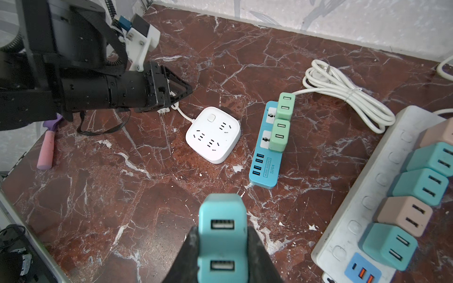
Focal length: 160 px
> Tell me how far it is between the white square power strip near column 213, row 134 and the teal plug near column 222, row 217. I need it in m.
Roughly 0.252 m in a straight line.
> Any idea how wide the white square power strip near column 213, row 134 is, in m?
About 0.101 m across.
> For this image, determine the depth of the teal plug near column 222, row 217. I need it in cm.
Estimated at 8.4 cm.
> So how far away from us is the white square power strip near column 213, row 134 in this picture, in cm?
Estimated at 33.0 cm.
